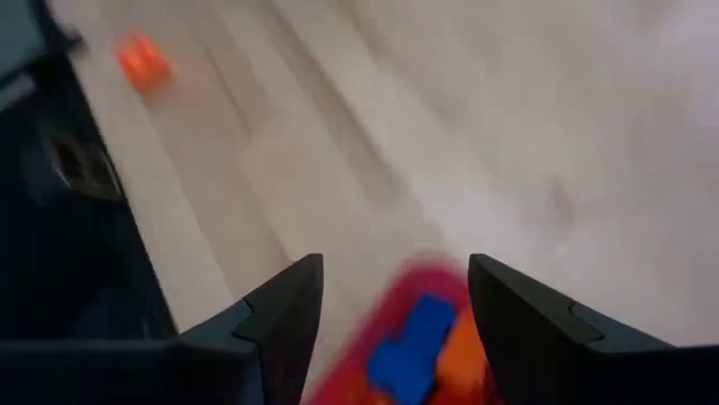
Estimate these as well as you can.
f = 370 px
The small orange block located at (143, 62) sits on which side of the fingers, left or right?
left
How much distance separates the camera from the small orange block located at (143, 62)? Use inches.
roughly 11.5 inches
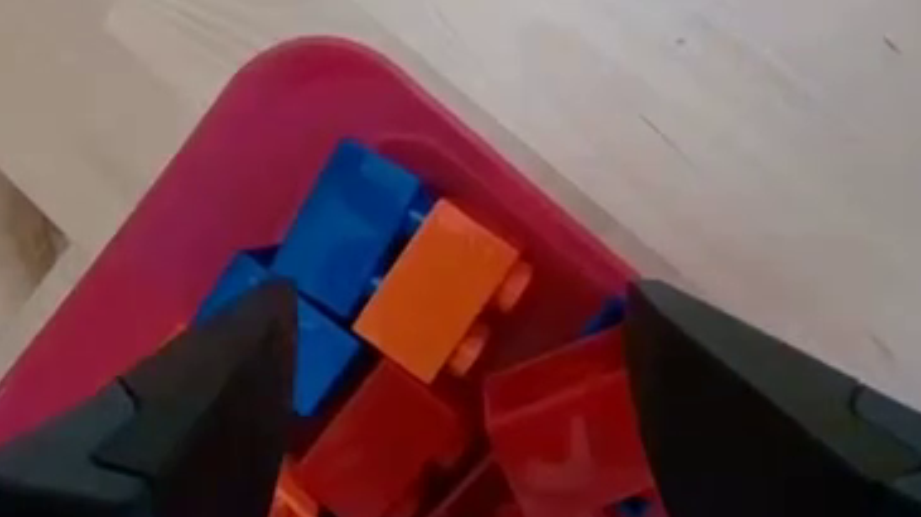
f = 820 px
The blue brick located at (364, 205) sits on which side of the fingers, left or right?
left
How much distance separates the camera from the small orange block located at (442, 281)? Use inches.
roughly 6.0 inches
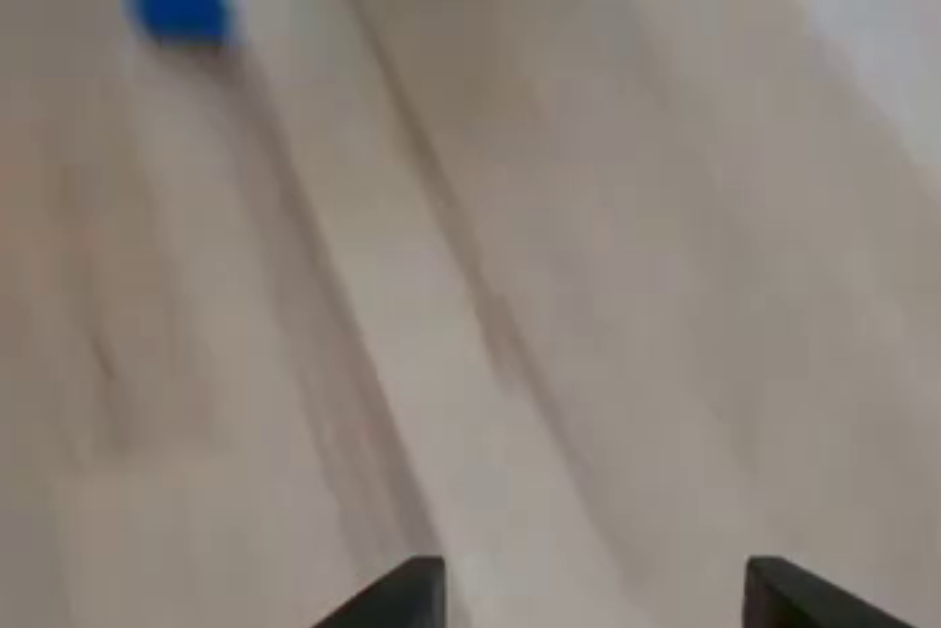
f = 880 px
The small blue block sits on which side of the fingers, left or right?
left
How much distance separates the camera from the small blue block? Use inches.
roughly 11.7 inches
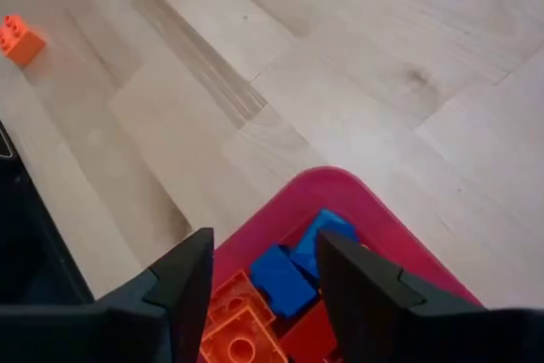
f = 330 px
The small orange block located at (20, 43) sits on which side of the fingers, left or right?
left
How much distance separates the camera from the small orange block located at (20, 43)? Use inches.
roughly 11.3 inches
